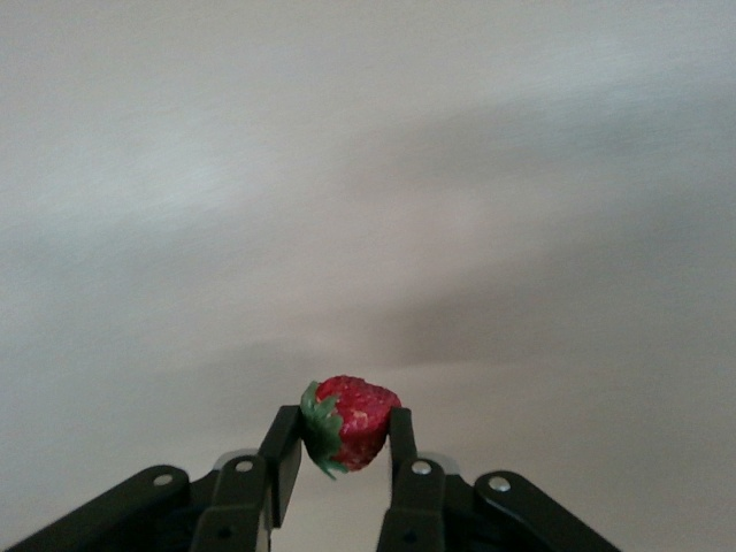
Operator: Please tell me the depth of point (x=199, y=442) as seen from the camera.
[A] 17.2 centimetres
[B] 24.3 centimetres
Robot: B
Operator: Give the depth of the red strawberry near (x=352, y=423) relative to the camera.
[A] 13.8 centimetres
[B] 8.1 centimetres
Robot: A
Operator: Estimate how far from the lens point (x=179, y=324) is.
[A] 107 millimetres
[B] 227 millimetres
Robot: B
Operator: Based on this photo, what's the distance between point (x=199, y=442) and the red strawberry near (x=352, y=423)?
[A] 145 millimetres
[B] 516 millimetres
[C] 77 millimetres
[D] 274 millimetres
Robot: A
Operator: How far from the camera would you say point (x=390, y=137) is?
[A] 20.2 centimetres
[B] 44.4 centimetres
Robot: A
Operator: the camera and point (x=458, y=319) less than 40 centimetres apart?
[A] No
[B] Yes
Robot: B
